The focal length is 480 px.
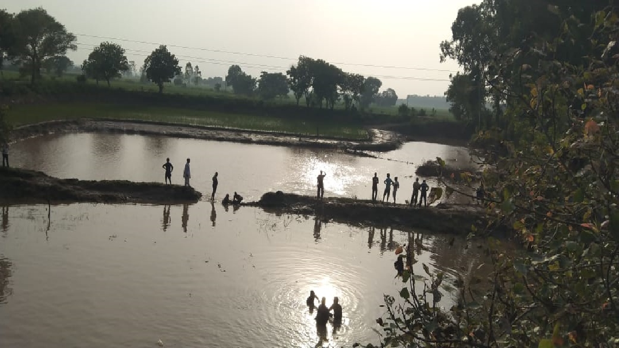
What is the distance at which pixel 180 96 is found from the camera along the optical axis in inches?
2498

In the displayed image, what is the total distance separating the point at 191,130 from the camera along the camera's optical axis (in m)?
44.7

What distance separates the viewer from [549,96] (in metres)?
4.72

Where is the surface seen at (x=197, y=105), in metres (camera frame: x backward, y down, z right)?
(-63.44, -9.09, -14.87)

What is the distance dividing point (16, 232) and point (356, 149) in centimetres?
3196

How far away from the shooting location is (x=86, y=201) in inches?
734

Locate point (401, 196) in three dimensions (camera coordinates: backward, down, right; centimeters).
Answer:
(-2500, 116, 481)

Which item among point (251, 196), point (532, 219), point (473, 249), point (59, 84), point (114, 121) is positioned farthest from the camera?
point (59, 84)

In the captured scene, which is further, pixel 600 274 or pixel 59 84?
pixel 59 84

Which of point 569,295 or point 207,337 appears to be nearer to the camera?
point 569,295

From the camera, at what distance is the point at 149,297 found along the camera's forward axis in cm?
1079

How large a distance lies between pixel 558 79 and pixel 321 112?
62.4m

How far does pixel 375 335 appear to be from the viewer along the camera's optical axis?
407 inches

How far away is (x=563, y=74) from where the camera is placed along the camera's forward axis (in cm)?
423

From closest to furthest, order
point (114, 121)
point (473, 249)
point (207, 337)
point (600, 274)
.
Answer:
point (600, 274) < point (207, 337) < point (473, 249) < point (114, 121)

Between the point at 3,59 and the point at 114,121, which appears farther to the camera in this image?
the point at 3,59

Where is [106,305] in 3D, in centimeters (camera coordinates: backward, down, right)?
(-1023, 282, -434)

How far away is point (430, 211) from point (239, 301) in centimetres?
1107

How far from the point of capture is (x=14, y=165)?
24.4 metres

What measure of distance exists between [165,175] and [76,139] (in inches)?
708

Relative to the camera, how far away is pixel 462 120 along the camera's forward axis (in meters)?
58.5

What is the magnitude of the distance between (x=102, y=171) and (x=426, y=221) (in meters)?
16.7

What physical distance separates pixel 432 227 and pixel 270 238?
695 centimetres
